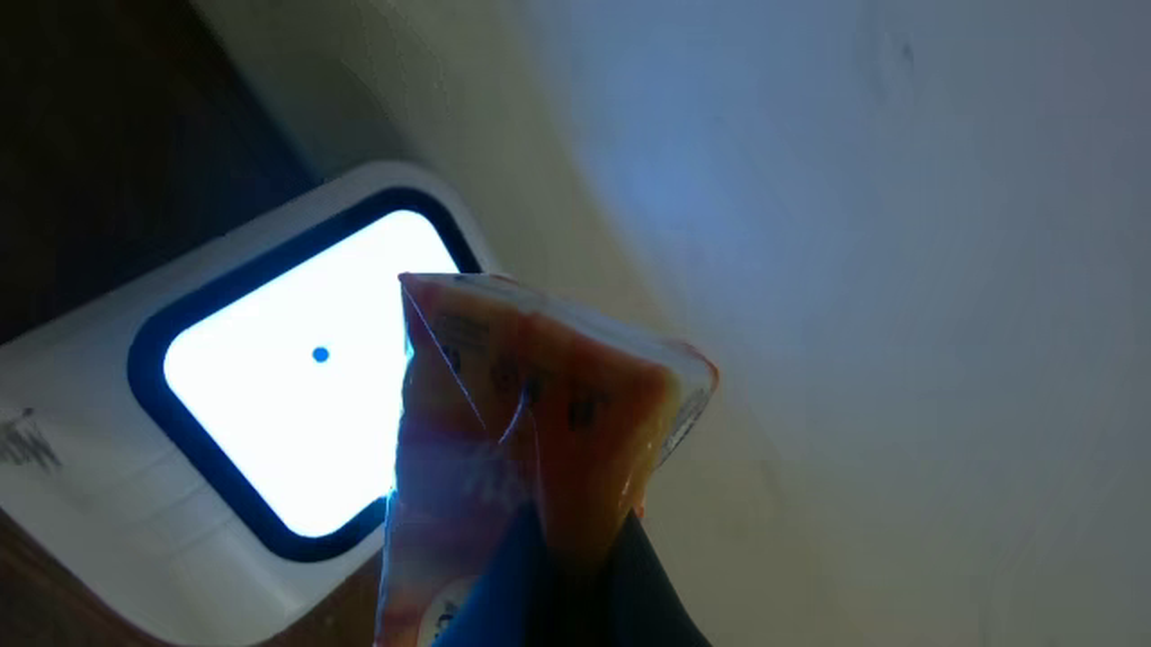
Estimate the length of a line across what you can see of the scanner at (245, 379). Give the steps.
Real span: about 9.1 cm
Edge pixels: (183, 255), (346, 580)
Apparent span = sqrt((346 - 183)^2 + (580 - 255)^2) = 364 px
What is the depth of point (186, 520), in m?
0.130
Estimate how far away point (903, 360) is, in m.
0.175
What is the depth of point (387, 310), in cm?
15.8
